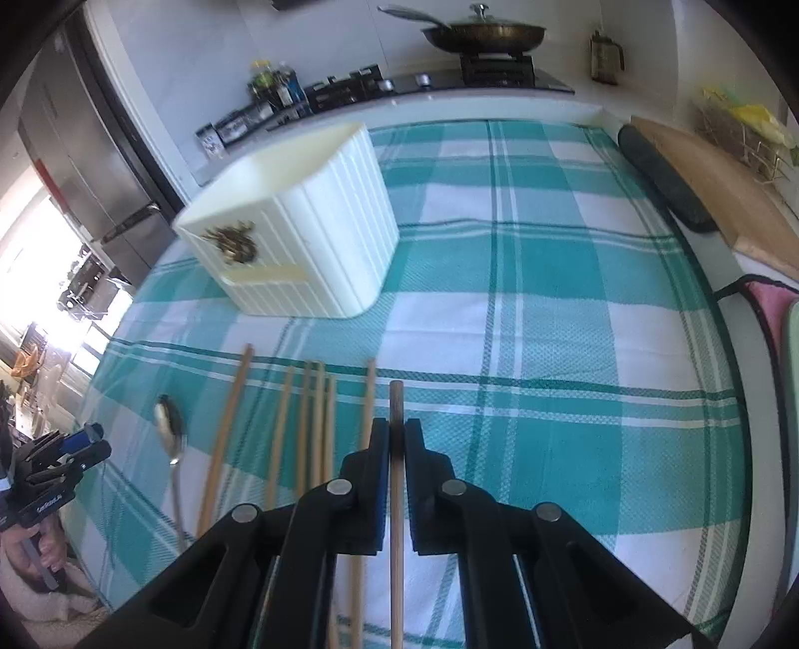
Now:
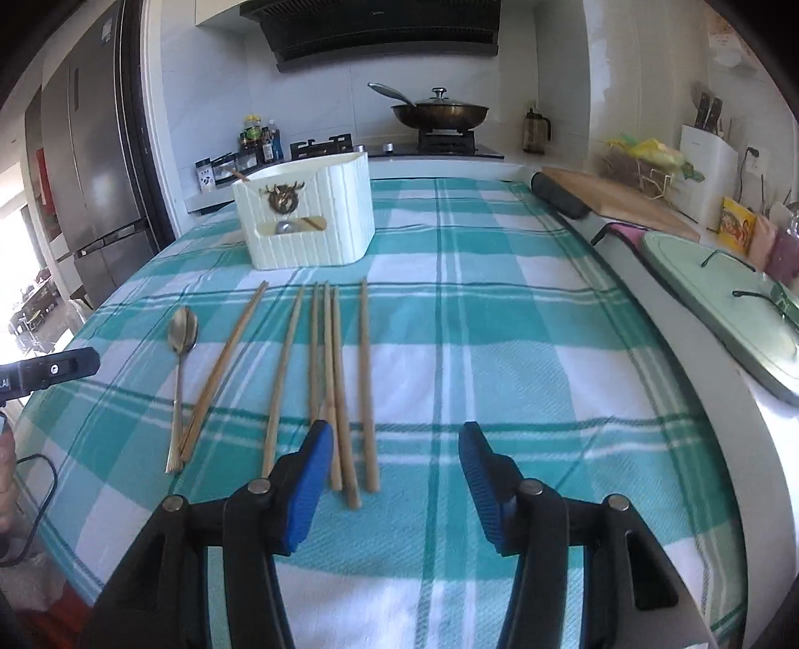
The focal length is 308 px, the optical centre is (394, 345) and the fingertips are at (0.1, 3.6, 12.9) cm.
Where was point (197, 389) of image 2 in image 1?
[194, 517]
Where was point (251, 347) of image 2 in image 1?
[236, 478]
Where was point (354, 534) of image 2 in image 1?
out of view
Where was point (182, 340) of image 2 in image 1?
[169, 449]
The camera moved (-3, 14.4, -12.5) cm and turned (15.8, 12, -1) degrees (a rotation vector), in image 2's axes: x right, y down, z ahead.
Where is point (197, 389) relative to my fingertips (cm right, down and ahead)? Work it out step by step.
Match in image 1: (194, 517)
Lens distortion: too large to triangulate
Depth by eye ≈ 22.6 cm
Right of the camera ≈ -17.1 cm
Down from the camera ≈ 3.8 cm
From the fingertips = (right, down, depth) - fingertips = (-17.1, 3.8, 22.6) - (0.1, 3.6, 12.9) = (-17.2, 0.2, 9.7) cm
Between the fingers? no
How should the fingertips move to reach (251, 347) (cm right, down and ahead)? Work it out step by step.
Match in image 1: (236, 478)
Lens distortion: too large to triangulate
Depth by eye ≈ 26.0 cm
Right of the camera ≈ -13.0 cm
Down from the camera ≈ 0.2 cm
From the fingertips = (right, down, depth) - fingertips = (-13.0, 0.2, 26.0) - (0.1, 3.6, 12.9) = (-13.1, -3.4, 13.1) cm
Between the fingers? no
